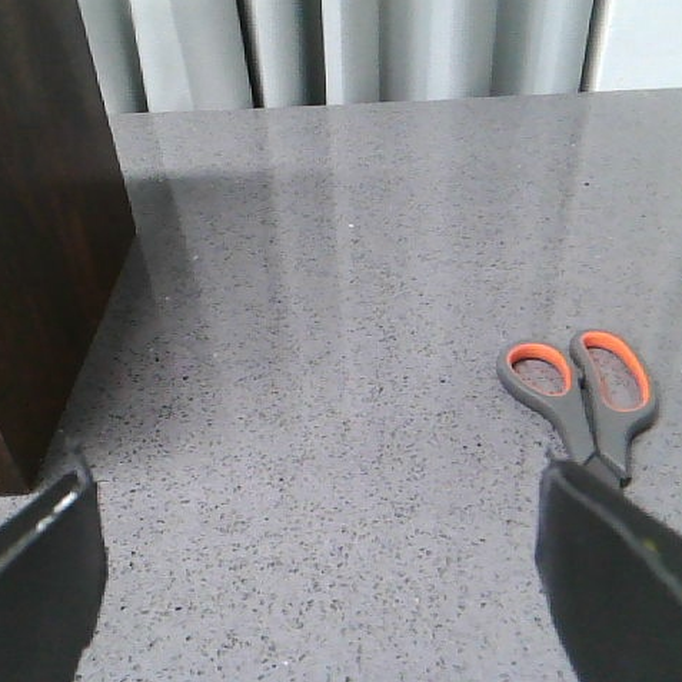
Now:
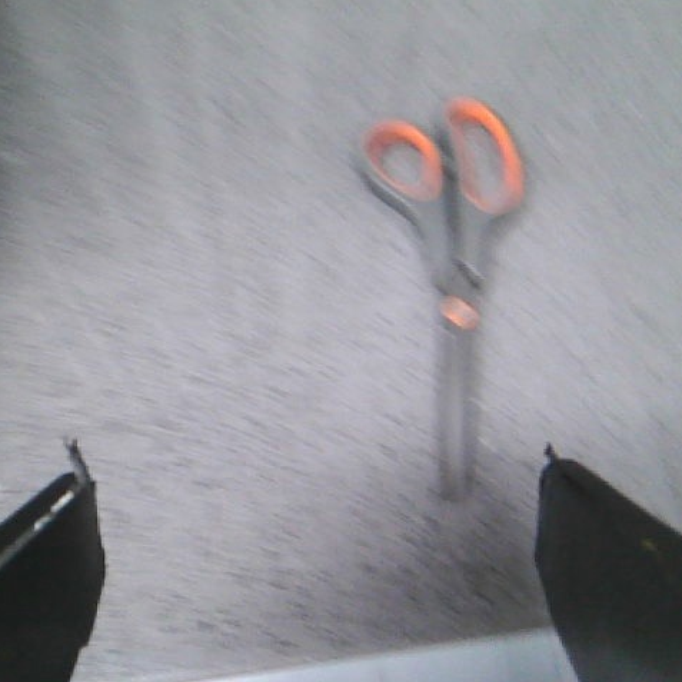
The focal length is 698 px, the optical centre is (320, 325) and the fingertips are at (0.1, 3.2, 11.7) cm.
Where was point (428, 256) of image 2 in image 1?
[563, 444]
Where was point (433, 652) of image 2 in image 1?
out of view
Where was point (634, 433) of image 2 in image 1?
out of view
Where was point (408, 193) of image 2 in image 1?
[543, 392]
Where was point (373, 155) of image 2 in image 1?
[511, 366]
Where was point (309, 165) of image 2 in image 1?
[453, 372]
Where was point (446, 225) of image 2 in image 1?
[582, 420]
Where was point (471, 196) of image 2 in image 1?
[603, 399]
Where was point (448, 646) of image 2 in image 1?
out of view
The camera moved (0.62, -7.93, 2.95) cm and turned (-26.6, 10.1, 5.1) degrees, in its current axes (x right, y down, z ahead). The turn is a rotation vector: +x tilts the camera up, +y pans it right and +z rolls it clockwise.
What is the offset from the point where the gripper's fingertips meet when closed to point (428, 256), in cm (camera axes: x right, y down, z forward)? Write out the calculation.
Match in image 1: (563, 444)
Lens distortion: small
Corrected for the turn = (563, 444) rotated by (26.6, -10.1, -5.1) degrees = (431, 97)
Disparity in y = 97 - 256 = -159 px
Pixels from centre = 97 - 325 = -228 px
Depth = (focal length · move down - pixels from centre · move ahead) / disparity = (698 · (-7.93) - (-228) · 2.95) / (-159) = (-5535.14 - (-672.6)) / (-159) = -4862.54 / (-159) = 30.6 cm
Right of the camera = (x - centre x) · depth / focal length = (428 - 320) · 30.6 / 698 = 4.7 cm
Down from the camera = (y - centre y) · depth / focal length = (256 - 325) · 30.6 / 698 = -3.0 cm
Offset = (right, down, depth) - fingertips = (4.7, -3.0, 30.6) - (0.1, 3.2, 11.7) = (4.6, -6.2, 18.9) cm
Would closing now pinch that exact spot? no
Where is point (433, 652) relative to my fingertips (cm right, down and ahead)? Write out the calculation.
Match in image 1: out of view, so can't triangulate
Estimated depth ≈ 25.1 cm
Right of the camera ≈ 4.1 cm
Down from the camera ≈ 11.6 cm
Offset = (right, down, depth) - fingertips = (4.1, 11.6, 25.1) - (0.1, 3.2, 11.7) = (4.0, 8.4, 13.4) cm
Would closing now pinch that exact spot? no
